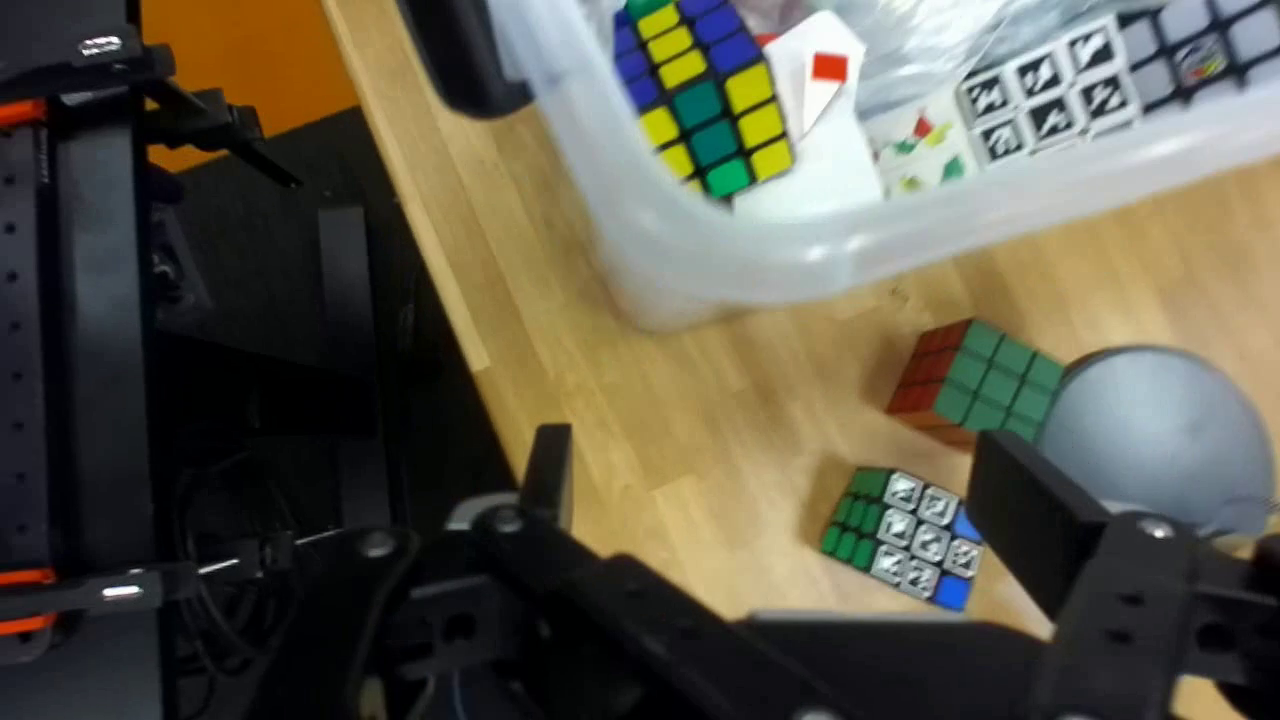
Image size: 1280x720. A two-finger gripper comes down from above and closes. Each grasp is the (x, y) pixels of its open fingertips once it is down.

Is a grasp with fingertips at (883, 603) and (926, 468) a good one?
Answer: Yes

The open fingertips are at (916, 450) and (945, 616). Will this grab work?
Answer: Yes

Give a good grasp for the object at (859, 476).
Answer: [[883, 606], [920, 463]]

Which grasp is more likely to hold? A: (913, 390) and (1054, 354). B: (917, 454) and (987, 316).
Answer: B

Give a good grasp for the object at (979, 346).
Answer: [[921, 457], [984, 313]]

